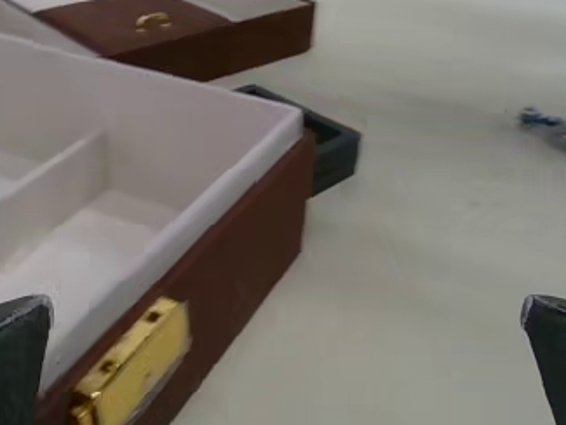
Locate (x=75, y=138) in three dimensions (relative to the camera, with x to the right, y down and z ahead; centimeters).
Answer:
(-8.2, -2.9, 26.7)

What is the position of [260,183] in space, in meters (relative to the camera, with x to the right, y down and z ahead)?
(-0.007, -0.008, 0.203)

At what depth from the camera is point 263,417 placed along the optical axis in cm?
19.4

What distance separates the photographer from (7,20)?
1.246 ft

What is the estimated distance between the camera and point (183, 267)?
0.168 m

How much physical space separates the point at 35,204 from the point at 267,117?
0.086 meters

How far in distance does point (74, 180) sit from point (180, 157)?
4.1cm

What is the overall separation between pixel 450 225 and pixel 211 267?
0.438ft

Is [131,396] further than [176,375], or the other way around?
[176,375]

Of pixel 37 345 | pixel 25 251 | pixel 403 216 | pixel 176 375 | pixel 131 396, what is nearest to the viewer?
pixel 37 345

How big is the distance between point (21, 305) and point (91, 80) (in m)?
0.174

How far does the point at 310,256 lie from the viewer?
10.20 inches

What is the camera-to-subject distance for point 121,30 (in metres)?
0.353

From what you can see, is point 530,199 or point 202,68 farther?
point 202,68

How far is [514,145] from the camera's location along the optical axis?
0.348m

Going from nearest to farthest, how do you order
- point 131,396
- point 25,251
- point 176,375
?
point 131,396
point 176,375
point 25,251

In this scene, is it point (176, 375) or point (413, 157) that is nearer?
point (176, 375)

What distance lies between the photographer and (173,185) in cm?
25.9

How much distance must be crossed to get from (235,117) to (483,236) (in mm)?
114

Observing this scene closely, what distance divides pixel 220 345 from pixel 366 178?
0.131m

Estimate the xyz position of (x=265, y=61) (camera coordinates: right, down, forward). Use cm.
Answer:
(-1.1, -8.7, 40.6)

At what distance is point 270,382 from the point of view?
0.674ft

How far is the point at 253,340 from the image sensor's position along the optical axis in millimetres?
219
